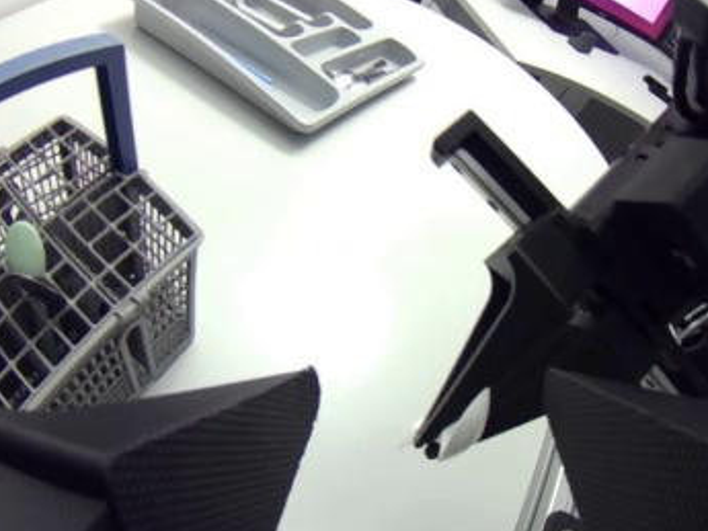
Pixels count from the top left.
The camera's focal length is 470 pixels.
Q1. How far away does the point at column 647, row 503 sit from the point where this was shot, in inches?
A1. 2.2 in

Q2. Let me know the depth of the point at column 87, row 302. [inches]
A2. 8.0 in

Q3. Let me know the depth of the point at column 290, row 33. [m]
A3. 0.568 m

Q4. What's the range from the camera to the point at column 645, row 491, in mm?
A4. 56 mm

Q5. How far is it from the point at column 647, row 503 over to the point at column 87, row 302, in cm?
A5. 23.2 cm

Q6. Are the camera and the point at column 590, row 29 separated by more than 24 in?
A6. yes

